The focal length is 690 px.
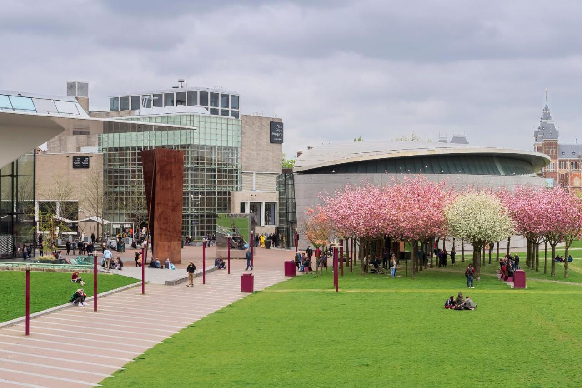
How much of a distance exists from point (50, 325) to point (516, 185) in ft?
186

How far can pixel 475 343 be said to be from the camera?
874 inches

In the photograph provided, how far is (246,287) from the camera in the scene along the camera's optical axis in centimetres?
3544

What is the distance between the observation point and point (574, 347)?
70.3 ft

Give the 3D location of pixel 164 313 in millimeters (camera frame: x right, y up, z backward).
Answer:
(-5204, -4914, -28531)

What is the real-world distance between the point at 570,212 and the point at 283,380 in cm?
3152

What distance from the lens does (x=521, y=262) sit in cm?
5384

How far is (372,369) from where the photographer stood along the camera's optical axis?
62.1 ft

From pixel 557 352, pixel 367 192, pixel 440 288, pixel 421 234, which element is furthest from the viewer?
pixel 367 192

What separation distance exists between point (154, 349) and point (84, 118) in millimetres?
19590

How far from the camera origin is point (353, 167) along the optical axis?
70.4 meters

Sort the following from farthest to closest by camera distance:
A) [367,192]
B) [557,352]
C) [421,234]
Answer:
1. [367,192]
2. [421,234]
3. [557,352]

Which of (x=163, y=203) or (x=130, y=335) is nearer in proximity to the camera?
(x=130, y=335)

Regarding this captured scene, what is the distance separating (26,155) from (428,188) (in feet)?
98.1

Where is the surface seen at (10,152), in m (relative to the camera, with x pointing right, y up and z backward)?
(-15.83, 2.34, -39.22)

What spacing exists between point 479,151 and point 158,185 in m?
36.6

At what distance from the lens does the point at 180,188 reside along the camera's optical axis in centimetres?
4994

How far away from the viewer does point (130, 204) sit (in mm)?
78438

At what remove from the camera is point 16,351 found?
69.9 ft

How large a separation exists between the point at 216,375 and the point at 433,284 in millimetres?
22534

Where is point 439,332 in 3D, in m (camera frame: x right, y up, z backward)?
(5.12, -4.78, -23.94)

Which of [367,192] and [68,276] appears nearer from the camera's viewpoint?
[68,276]
